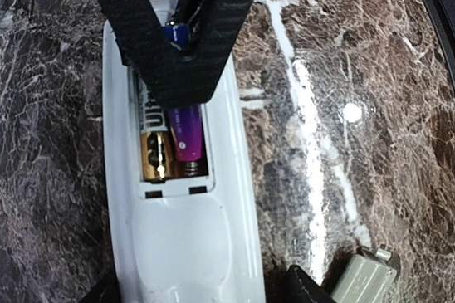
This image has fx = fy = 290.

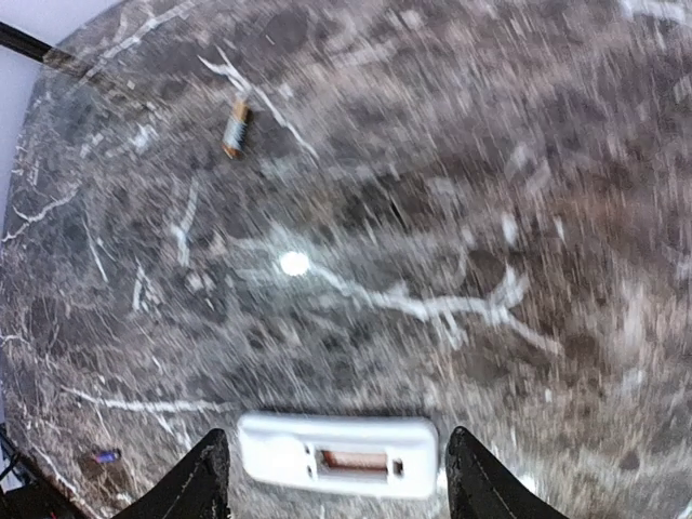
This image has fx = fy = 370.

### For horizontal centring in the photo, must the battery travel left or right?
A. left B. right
B. right

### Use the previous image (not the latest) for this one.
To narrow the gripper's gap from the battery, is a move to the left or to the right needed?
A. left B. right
A. left

